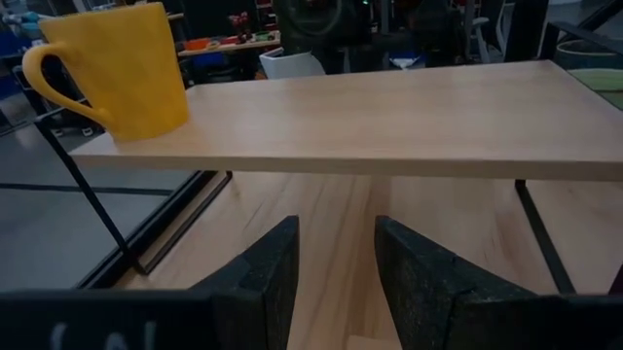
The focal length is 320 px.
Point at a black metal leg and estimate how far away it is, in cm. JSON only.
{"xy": [70, 164], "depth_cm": 26.3}
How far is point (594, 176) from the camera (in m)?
0.150
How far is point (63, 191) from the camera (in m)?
2.101
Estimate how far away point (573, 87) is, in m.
0.226
